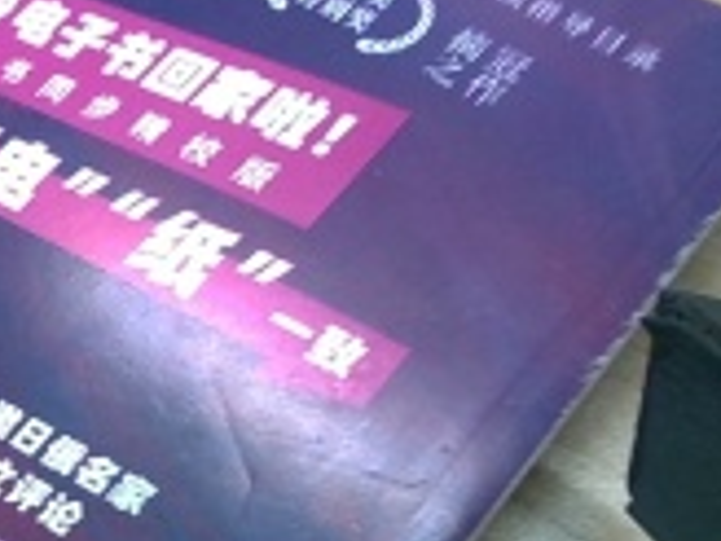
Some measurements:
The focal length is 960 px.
1. Can you tell how far the cover seen at (195, 151) is from the camera?
0.140 metres
2. Can you tell how far the point at (648, 235) is from the camera?
0.130 metres
3. Can you tell how far the point at (437, 402) is from the camera?
0.120 metres
